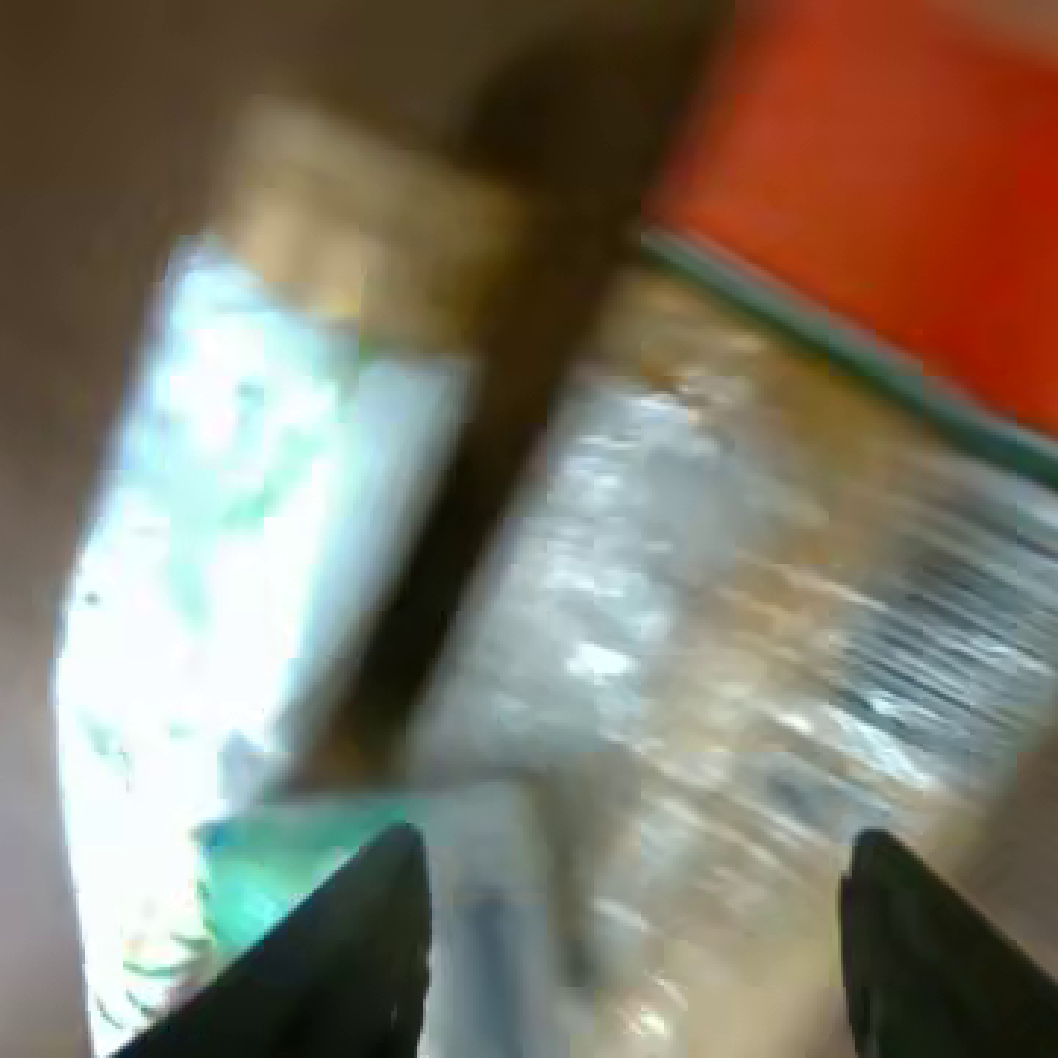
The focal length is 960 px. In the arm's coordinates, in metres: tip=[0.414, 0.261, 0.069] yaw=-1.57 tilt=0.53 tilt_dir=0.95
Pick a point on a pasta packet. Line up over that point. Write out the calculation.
Pasta packet: pixel (877, 592)
Where the gripper would land: (769, 735)
Gap right in the image ~ 0.014 m
Gap up in the image ~ 0.022 m
Image right, in the arm's axes = (cos(yaw), sin(yaw)) = (cos(-1.57), sin(-1.57)) = (0.001, -1.000)
Image up, in the arm's axes = (-sin(yaw), cos(yaw)) = (1.000, 0.001)
Move = gap right * image right + gap up * image up = 0.014 * (0.001, -1.000) + 0.022 * (1.000, 0.001) = (0.022, -0.014) m
Target = tip + move = (0.414, 0.261) + (0.022, -0.014) = (0.436, 0.247) m
Length of the move = sqrt(0.022**2 + (-0.014)**2) = 0.026 m
Already lined up (within 0.02 m)? 0.026 >= 0.02, so no
